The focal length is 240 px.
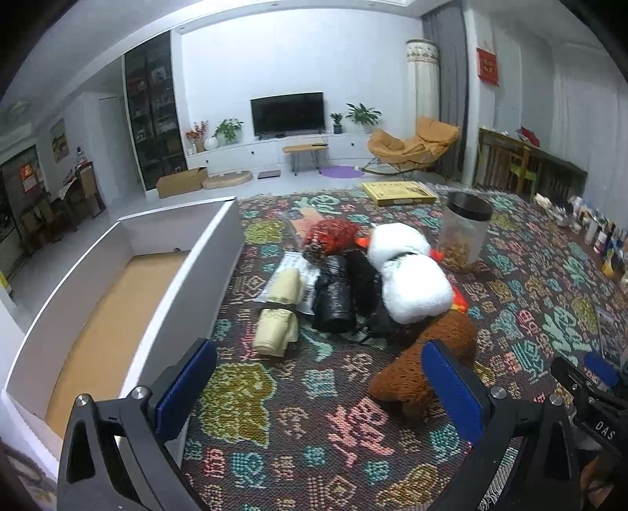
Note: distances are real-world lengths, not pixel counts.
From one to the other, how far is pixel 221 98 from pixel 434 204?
9.689ft

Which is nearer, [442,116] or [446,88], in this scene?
[446,88]

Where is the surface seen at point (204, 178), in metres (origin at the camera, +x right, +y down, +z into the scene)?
(-1.379, -1.128, 2.587)

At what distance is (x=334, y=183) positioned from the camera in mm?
2280

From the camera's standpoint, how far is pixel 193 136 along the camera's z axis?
247.3 cm

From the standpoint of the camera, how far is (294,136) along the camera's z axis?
2577 mm

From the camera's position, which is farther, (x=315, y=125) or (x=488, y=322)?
(x=315, y=125)

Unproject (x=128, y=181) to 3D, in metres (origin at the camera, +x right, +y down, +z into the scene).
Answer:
(-2.899, -1.376, 2.702)

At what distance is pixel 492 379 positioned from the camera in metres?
0.218

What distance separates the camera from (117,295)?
366 millimetres

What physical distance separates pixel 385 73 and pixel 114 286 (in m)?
3.217

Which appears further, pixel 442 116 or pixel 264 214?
pixel 442 116

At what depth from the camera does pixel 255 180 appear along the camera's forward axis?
8.526ft

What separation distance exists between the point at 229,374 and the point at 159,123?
346.1 centimetres

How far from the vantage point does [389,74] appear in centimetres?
212.2

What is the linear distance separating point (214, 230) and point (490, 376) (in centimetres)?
42.4

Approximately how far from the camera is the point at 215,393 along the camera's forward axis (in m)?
0.236

